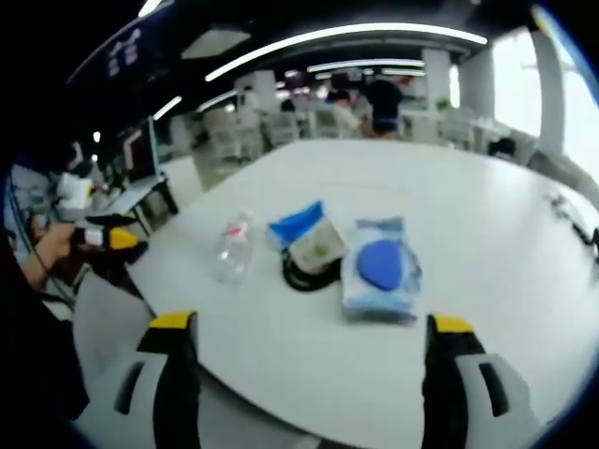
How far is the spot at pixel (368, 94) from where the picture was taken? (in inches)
84 inches.
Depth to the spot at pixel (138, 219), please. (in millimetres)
1220 millimetres.
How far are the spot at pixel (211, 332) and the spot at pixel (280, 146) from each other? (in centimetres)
318 centimetres.
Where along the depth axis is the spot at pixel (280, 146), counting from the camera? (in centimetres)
305 centimetres.
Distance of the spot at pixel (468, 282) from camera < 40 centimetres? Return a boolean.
True
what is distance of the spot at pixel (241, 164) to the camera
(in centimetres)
311 centimetres.
